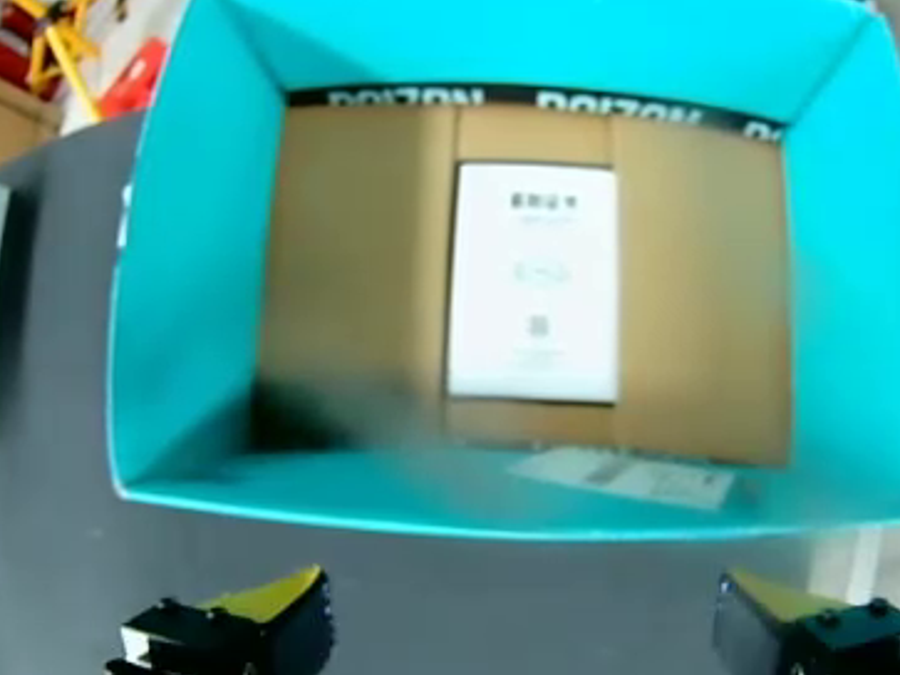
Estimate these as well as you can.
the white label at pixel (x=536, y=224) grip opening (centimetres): 11.2
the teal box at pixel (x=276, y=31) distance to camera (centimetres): 24.9
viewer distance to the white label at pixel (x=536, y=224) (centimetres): 34.7
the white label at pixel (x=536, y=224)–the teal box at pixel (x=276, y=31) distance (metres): 0.227
